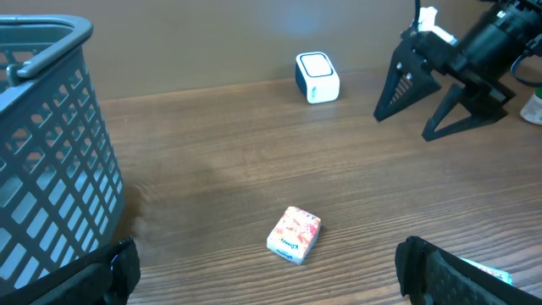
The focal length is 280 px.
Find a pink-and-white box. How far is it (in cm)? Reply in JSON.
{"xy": [292, 237], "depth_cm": 39.6}
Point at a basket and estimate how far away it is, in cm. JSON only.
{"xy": [61, 178], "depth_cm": 27.7}
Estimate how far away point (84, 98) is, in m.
0.323
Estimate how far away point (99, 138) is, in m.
0.360
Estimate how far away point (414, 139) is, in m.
0.602
